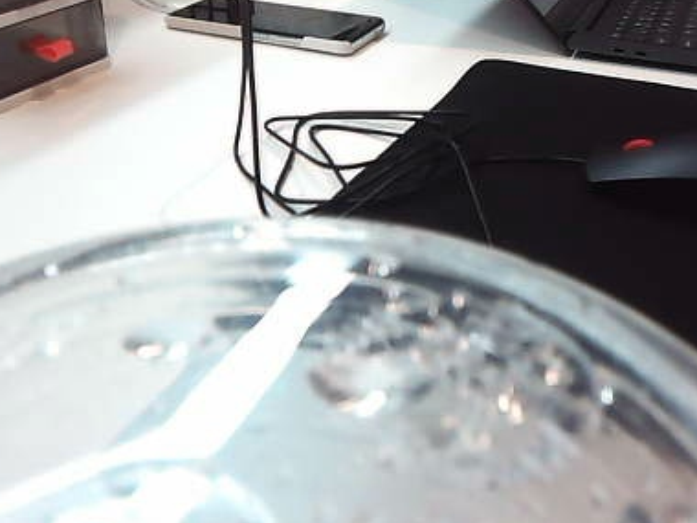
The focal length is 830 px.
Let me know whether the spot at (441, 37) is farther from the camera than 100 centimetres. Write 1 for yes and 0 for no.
0
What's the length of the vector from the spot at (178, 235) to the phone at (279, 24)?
About 31.3 centimetres
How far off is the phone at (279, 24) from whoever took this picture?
About 64.7 centimetres
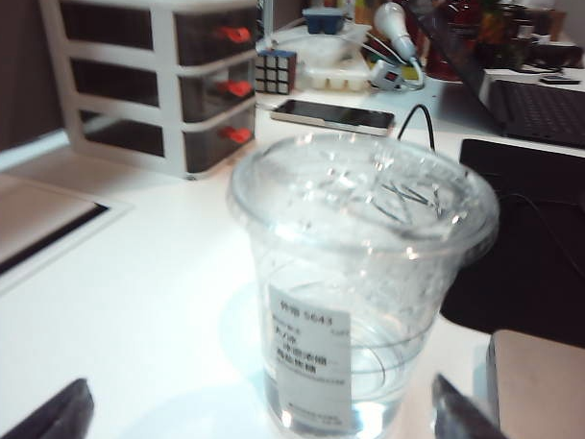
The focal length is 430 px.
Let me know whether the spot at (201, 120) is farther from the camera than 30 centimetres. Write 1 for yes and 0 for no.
1
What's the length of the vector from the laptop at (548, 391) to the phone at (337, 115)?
About 46.5 centimetres
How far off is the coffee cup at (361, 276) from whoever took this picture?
About 12.7 centimetres
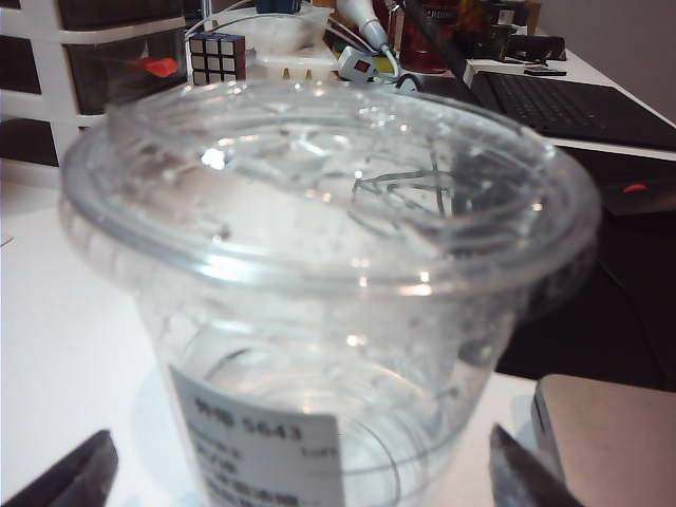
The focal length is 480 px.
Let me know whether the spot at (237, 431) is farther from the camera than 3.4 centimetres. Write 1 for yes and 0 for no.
1
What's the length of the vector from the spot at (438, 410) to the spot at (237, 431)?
About 13.2 centimetres
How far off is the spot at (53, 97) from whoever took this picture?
About 30.3 centimetres
